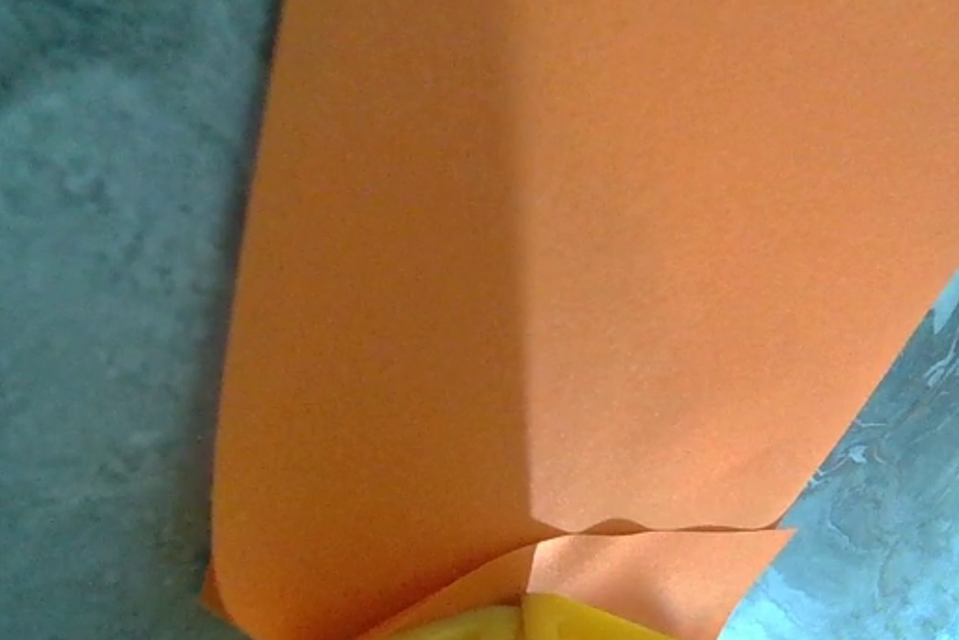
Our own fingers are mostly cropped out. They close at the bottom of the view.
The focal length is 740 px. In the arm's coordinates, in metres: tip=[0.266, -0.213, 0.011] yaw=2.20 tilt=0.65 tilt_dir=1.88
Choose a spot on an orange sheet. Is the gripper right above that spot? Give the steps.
Orange sheet: at (620, 185)
Where the gripper would land: (506, 632)
Offset right in the picture ≈ 0.012 m
Offset up in the picture ≈ 0.058 m
Picture right, in the arm's axes = (cos(yaw), sin(yaw)) = (cos(2.20), sin(2.20)) = (-0.589, 0.808)
Picture up, in the arm's axes = (-sin(yaw), cos(yaw)) = (-0.808, -0.589)
Move = offset right × picture right + offset up × picture up = 0.012 × (-0.589, 0.808) + 0.058 × (-0.808, -0.589) = (-0.054, -0.024) m
New position = tip + move = (0.266, -0.213) + (-0.054, -0.024) = (0.212, -0.237) m
Distance to move = √((-0.054)² + (-0.024)²) = 0.059 m
Lined up (within 0.02 m)? 0.059 ≥ 0.02, so no
